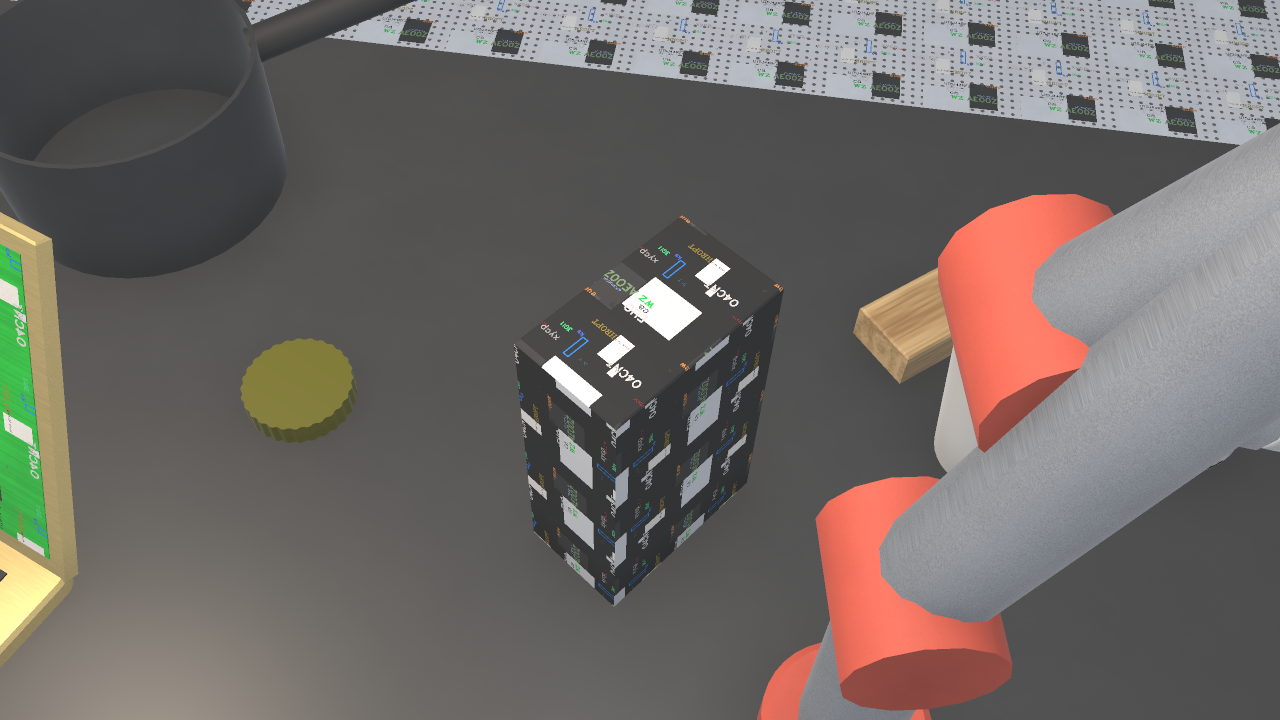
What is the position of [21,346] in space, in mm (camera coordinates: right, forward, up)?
(-268, 517, 6)

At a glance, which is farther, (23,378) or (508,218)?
(508,218)

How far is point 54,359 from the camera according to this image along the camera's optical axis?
1.702 ft

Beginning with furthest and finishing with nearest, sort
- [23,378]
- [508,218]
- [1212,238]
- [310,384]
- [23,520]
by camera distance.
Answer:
[508,218] → [310,384] → [23,520] → [23,378] → [1212,238]

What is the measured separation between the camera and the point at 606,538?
547 mm

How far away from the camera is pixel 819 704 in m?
0.492

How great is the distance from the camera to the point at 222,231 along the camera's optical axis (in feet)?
2.355

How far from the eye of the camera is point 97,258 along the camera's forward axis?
701mm

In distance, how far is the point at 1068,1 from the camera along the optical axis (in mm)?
2379

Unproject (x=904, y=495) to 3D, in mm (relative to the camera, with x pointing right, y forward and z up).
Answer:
(92, 417, -47)

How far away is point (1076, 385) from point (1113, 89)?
2.116 meters

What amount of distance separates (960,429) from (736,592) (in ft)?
0.464

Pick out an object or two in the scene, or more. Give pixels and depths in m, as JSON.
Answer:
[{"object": "box", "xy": [645, 403], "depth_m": 0.472}]

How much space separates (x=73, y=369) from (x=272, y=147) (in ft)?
0.576

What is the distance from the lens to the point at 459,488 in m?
0.638

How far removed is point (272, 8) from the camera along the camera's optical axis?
7.584 feet

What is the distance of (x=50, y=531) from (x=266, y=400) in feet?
0.414

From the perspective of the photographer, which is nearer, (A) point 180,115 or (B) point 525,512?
(B) point 525,512
